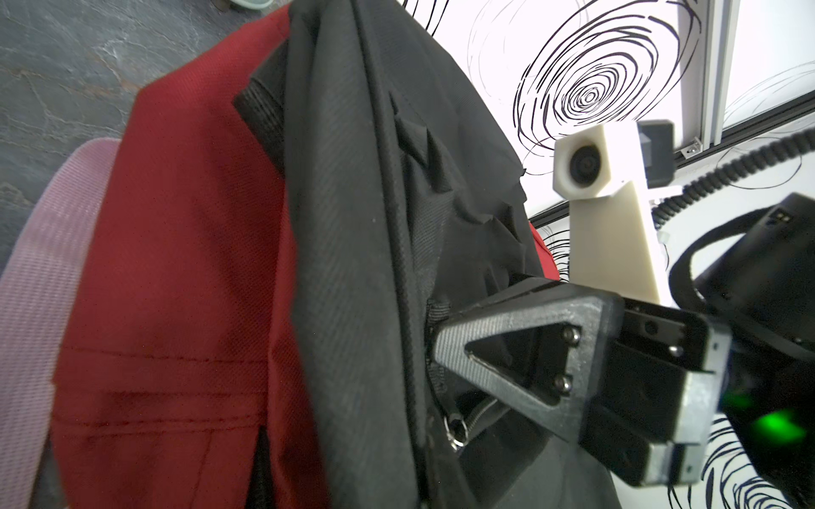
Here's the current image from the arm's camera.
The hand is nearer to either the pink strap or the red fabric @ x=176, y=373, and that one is the red fabric.
